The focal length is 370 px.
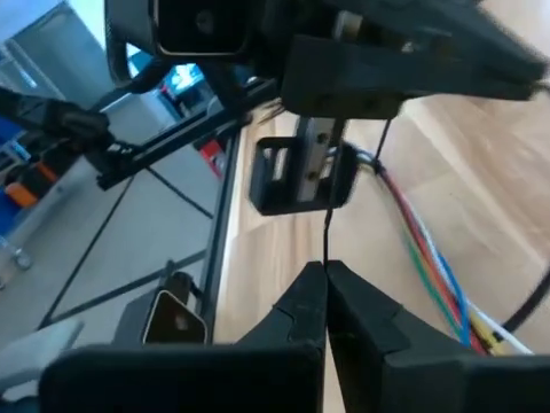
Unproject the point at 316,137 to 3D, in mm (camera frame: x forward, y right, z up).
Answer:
(168, 19, 31)

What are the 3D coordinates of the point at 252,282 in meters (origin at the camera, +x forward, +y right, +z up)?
(0.262, -0.015, -0.054)

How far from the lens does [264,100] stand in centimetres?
56.0

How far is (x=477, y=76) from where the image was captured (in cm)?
9.3

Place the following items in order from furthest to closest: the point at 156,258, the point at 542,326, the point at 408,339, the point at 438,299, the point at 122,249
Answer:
the point at 122,249 → the point at 156,258 → the point at 438,299 → the point at 542,326 → the point at 408,339

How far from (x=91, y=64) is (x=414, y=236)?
450.9cm

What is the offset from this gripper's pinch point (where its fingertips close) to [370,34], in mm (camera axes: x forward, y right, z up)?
(16, 17, 77)

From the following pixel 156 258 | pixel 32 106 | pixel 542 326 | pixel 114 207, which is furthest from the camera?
pixel 114 207

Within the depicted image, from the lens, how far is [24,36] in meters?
3.619

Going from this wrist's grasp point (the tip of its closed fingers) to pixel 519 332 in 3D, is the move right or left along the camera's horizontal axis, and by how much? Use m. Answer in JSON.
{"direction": "right", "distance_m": 0.087}

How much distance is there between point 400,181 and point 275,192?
0.122 metres

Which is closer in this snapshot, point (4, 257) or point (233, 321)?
point (233, 321)

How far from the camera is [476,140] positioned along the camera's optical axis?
25.4 cm

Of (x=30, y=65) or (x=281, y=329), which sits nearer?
(x=281, y=329)

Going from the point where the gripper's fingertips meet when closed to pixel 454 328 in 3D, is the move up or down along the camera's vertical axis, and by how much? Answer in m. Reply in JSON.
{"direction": "down", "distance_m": 0.036}

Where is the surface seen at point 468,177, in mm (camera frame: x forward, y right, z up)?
(232, 124, 19)

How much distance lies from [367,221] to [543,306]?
115 mm

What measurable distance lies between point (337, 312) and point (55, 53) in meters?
4.574

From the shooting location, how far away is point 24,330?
7.122 feet

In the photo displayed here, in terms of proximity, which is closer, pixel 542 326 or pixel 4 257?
pixel 542 326

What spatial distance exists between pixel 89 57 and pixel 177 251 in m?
3.037

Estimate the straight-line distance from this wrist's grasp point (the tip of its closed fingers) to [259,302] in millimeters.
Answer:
145

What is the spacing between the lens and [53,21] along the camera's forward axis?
3734mm

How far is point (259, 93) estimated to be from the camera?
22.09 inches

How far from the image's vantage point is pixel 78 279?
2.331m

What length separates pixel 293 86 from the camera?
0.140 m

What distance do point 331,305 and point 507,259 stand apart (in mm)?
137
